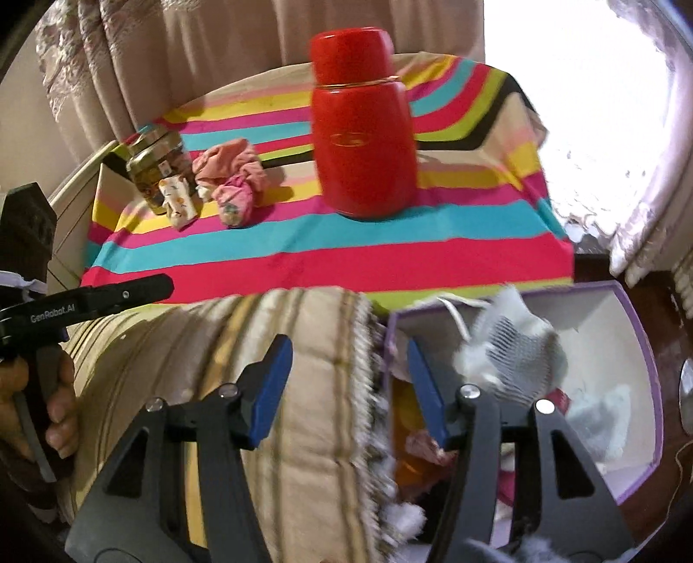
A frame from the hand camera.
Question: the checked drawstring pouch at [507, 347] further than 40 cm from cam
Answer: no

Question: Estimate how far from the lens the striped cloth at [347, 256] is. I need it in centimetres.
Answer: 29.6 cm

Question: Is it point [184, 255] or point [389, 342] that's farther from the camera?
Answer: point [184, 255]

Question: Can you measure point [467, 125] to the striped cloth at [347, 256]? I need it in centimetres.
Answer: 37.1 cm

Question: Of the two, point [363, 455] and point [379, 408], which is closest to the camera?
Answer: point [363, 455]

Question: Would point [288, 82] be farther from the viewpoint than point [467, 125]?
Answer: yes

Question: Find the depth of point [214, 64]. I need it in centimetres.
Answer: 49.0 cm

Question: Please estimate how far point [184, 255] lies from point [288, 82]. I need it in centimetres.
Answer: 52.1 cm

